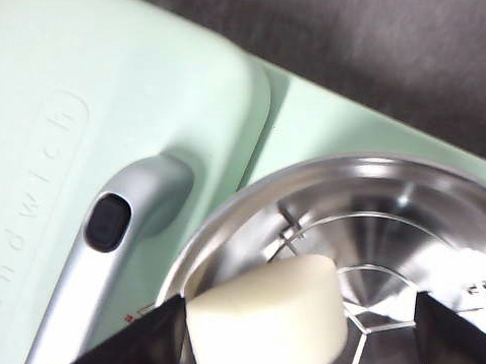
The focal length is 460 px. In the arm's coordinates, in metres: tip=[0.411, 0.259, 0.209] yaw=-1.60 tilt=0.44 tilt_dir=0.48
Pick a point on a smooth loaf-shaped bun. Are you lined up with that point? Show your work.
Smooth loaf-shaped bun: at (270, 327)
Where the gripper would land: (327, 282)
Error right in the picture ≈ -0.016 m
Error up in the picture ≈ -0.013 m
Picture right, in the arm's axes = (cos(yaw), sin(yaw)) = (cos(-1.60), sin(-1.60)) = (-0.029, -1.000)
Picture up, in the arm's axes = (-sin(yaw), cos(yaw)) = (1.000, -0.029)
Move = error right * picture right + error up * picture up = -0.016 * (-0.029, -1.000) + (-0.013) * (1.000, -0.029) = (-0.013, 0.016) m
Target = tip + move = (0.411, 0.259) + (-0.013, 0.016) = (0.398, 0.275) m
Distance to move = sqrt((-0.013)^2 + 0.016^2) = 0.021 m
Lined up (within 0.02 m)? 0.021 >= 0.02, so no
